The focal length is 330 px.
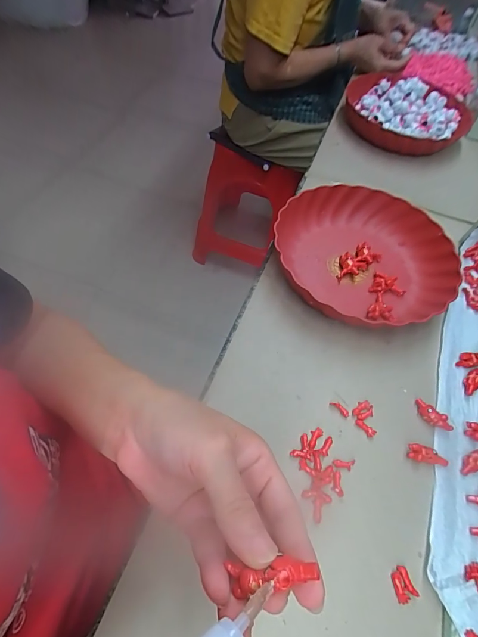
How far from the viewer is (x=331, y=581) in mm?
291

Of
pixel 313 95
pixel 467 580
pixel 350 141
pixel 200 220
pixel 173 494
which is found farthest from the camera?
pixel 200 220

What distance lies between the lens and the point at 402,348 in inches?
16.74

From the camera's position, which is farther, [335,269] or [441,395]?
[335,269]

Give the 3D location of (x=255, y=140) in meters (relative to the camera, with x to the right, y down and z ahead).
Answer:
(0.043, -0.482, 0.926)

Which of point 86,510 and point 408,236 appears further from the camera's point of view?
point 408,236

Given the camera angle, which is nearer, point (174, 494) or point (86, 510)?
point (174, 494)

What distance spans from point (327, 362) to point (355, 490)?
0.140 metres

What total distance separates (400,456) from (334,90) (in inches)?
32.93

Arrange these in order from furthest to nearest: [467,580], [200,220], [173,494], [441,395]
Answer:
[200,220], [441,395], [467,580], [173,494]

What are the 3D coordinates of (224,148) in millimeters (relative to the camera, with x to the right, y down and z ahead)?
(-44, -521, 1043)

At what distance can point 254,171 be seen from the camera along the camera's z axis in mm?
1024

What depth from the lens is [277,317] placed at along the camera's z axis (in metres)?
0.430

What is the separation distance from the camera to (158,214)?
159.0 cm

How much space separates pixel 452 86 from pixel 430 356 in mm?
687

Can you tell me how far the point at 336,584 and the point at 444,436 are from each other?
0.619ft

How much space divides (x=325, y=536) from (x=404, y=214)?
1.453 ft

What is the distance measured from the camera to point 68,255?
6.213ft

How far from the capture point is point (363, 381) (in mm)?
397

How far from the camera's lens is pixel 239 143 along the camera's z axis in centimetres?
96.2

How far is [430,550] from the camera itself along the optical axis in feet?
0.999

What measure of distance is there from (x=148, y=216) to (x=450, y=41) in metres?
1.226

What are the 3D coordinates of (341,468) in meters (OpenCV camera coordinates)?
(0.104, 0.154, 0.340)
